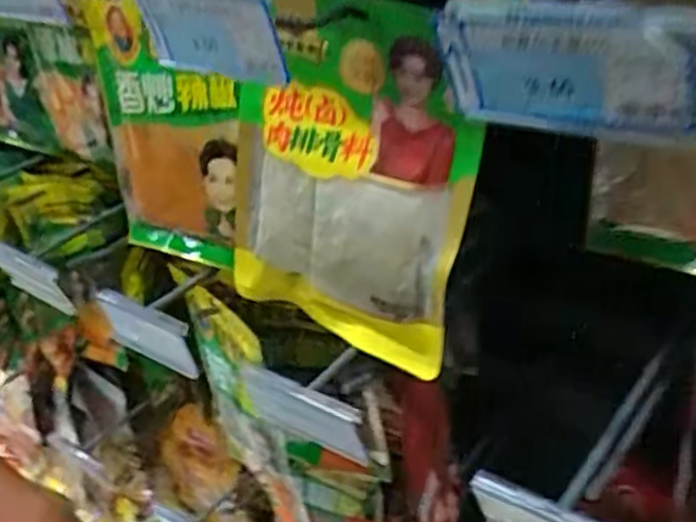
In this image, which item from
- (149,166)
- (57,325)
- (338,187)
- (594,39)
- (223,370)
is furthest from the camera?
(57,325)

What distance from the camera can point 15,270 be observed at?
62.0cm

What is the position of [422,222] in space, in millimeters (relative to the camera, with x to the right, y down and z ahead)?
(41, -21, 426)

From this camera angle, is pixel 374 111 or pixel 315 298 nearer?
pixel 374 111

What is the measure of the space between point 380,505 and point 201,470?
25.5 centimetres

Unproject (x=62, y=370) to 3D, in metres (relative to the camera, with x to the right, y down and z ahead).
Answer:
(-0.270, 0.103, 0.752)

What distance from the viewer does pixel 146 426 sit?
90.7cm

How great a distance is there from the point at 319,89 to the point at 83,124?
11.93 inches

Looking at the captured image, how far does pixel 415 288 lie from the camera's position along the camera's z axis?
45.0 centimetres

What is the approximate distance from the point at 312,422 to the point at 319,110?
17.9cm

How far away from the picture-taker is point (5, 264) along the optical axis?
626mm

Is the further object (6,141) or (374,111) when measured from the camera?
(6,141)

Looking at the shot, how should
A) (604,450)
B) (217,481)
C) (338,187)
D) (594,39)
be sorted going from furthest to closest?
(217,481), (338,187), (604,450), (594,39)

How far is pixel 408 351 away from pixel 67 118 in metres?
0.400

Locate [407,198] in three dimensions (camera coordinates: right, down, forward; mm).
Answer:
(32, -34, 423)

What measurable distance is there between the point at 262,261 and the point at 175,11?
0.200 metres

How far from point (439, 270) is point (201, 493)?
0.631 metres

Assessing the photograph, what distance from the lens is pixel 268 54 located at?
1.036 ft

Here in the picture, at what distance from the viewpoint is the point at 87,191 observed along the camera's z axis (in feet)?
2.463

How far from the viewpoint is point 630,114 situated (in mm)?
236

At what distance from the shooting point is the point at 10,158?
0.811 metres

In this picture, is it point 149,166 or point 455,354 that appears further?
point 455,354

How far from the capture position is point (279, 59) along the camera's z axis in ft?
1.030
